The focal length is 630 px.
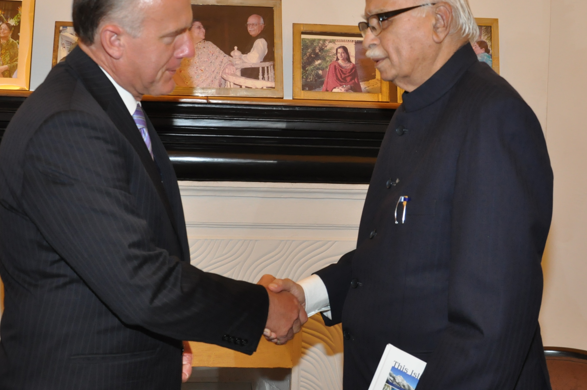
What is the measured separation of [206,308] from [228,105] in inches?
47.1

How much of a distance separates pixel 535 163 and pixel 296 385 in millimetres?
1925

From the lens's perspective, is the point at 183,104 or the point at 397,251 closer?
the point at 397,251

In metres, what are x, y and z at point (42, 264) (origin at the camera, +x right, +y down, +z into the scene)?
(-0.57, 0.16, 1.47)

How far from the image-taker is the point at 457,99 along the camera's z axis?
1517mm

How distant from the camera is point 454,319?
1.34 meters

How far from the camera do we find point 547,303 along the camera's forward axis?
122 inches

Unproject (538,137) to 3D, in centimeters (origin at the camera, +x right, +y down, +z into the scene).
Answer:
(55, -13, 139)

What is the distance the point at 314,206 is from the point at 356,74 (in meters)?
0.62

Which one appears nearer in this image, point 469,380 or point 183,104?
point 469,380

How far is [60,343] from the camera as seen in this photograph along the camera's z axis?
4.77 ft

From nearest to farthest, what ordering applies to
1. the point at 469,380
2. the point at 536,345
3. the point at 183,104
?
the point at 469,380, the point at 536,345, the point at 183,104

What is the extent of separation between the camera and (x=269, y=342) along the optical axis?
112 inches

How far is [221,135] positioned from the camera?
107 inches

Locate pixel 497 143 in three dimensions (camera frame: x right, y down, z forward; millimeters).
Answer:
(439, -111, 1340)

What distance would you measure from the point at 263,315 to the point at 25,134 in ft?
2.48

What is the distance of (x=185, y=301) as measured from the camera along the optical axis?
5.10 feet

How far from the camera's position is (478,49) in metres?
2.89

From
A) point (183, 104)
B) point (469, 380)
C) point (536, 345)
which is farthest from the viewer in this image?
point (183, 104)

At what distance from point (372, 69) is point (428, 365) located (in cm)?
174

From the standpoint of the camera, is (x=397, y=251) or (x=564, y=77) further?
(x=564, y=77)

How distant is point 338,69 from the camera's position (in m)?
2.82

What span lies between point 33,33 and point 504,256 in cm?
229
